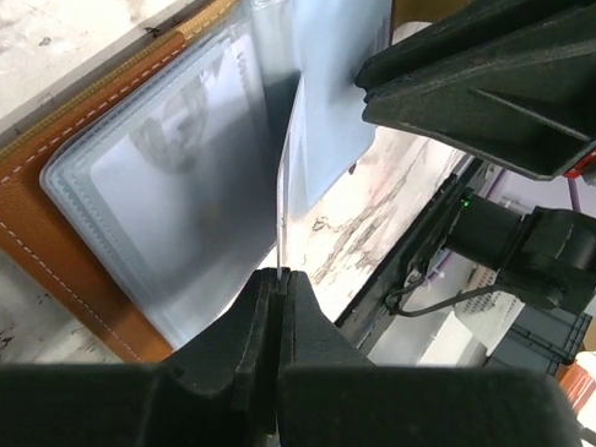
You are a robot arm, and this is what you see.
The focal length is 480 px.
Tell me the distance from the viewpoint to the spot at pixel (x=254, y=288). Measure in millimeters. ~126 mm
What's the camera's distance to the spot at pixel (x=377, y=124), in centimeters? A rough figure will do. ~17 cm
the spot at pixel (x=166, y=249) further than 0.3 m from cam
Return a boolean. False
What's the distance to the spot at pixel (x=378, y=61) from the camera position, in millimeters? ~170 mm
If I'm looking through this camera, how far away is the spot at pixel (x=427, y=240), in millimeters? ~439 mm
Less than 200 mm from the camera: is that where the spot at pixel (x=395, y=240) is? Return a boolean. False
